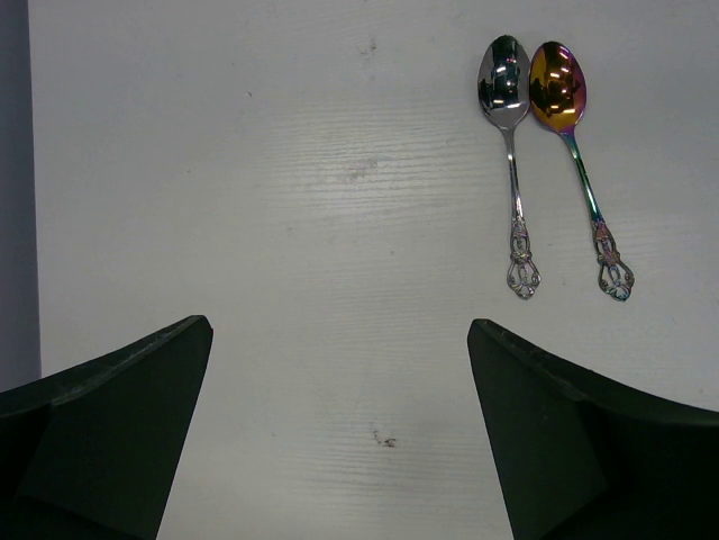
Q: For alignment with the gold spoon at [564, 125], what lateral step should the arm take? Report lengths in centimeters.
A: Right: 13.5 centimeters.
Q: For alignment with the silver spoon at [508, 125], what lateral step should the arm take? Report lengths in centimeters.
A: Right: 10.3 centimeters.
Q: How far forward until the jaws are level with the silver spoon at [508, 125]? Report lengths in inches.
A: About 6.8 inches.
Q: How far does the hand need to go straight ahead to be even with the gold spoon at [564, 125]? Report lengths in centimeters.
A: About 16.4 centimeters.
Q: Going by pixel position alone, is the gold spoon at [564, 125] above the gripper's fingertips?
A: Yes.
